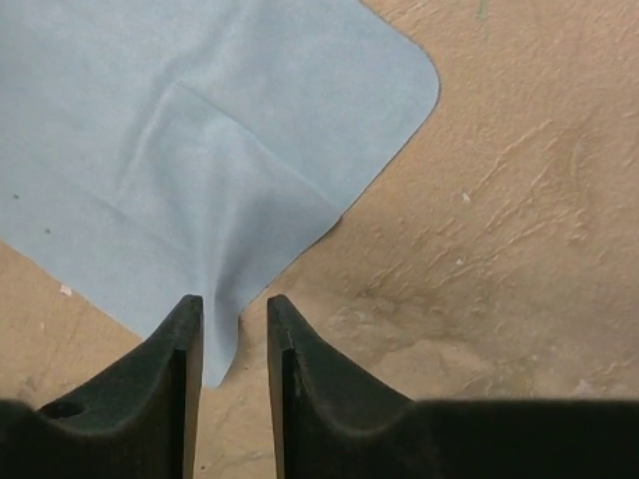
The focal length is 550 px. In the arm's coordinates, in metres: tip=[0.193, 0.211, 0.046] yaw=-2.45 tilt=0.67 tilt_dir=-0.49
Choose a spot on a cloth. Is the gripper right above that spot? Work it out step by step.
Cloth: at (176, 132)
Spot straight below the gripper: (266, 268)
Gap right in the picture ≈ -0.030 m
Gap up in the picture ≈ 0.044 m
Picture right, in the arm's axes = (cos(yaw), sin(yaw)) = (cos(-2.45), sin(-2.45)) = (-0.770, -0.638)
Picture up, in the arm's axes = (-sin(yaw), cos(yaw)) = (0.638, -0.770)
Move = gap right × picture right + gap up × picture up = -0.030 × (-0.770, -0.638) + 0.044 × (0.638, -0.770) = (0.051, -0.015) m
Goal = tip + move = (0.193, 0.211) + (0.051, -0.015) = (0.244, 0.196) m
Distance to move = √(0.051² + (-0.015)²) = 0.053 m
Lined up (within 0.02 m)? 0.053 ≥ 0.02, so no
